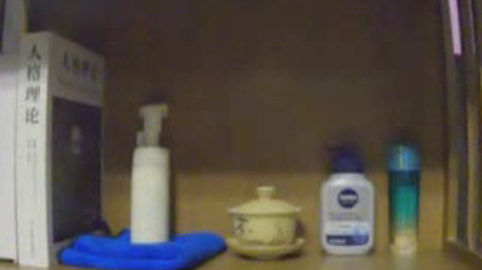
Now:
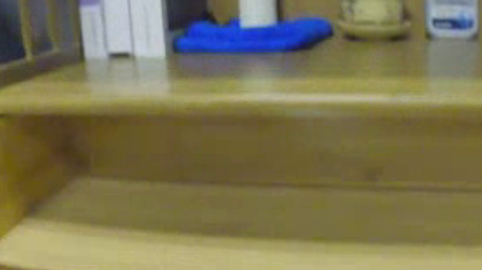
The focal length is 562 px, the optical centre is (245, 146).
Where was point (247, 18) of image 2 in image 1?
[138, 231]
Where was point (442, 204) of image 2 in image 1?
out of view
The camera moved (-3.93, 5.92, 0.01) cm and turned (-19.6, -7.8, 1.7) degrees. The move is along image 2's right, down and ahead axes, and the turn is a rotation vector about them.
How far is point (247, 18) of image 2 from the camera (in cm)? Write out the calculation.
Match in image 1: (138, 231)
Lens distortion: too large to triangulate
Depth ≈ 64.0 cm
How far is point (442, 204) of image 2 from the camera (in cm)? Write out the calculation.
Match in image 1: out of view, so can't triangulate
Depth ≈ 44.0 cm
